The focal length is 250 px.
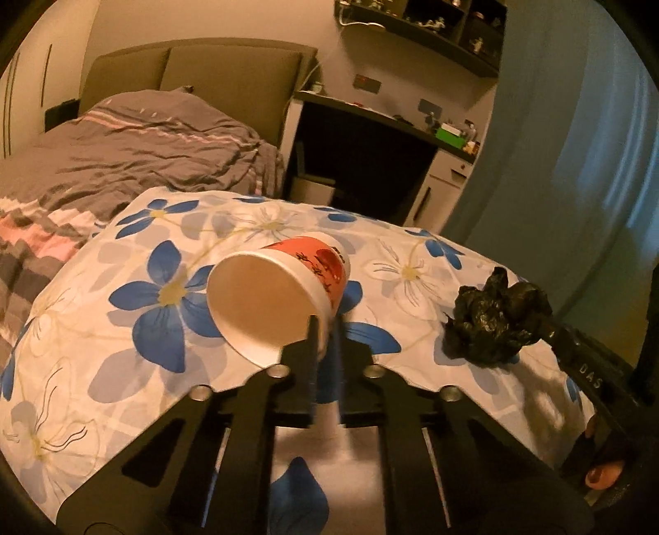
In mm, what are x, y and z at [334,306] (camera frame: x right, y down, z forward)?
(4, 23, 132)

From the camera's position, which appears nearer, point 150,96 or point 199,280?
point 199,280

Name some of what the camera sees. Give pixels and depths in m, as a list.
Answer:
- flowered cloth [124,371]: 0.097 m
- crumpled black plastic bag [494,316]: 0.165 m
- grey striped duvet [124,157]: 0.608 m

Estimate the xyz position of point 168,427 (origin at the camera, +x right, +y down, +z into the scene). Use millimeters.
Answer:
(-46, 48, 50)

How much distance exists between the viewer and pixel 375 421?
6.7cm

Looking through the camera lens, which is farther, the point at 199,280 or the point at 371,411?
the point at 199,280

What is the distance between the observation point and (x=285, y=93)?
1.11 meters

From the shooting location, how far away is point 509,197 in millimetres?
795

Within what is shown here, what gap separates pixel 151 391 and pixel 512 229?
3.511 ft

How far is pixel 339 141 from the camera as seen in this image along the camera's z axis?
1295 millimetres

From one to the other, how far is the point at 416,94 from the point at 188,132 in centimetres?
139.6

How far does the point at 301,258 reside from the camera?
0.401ft

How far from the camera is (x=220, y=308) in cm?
13.3

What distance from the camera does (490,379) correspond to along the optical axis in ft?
0.52

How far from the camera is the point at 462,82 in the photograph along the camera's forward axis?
1.21m

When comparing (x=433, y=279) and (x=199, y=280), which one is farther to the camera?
(x=433, y=279)

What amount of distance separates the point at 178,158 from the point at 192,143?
0.20 meters

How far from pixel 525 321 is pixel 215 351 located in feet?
0.74
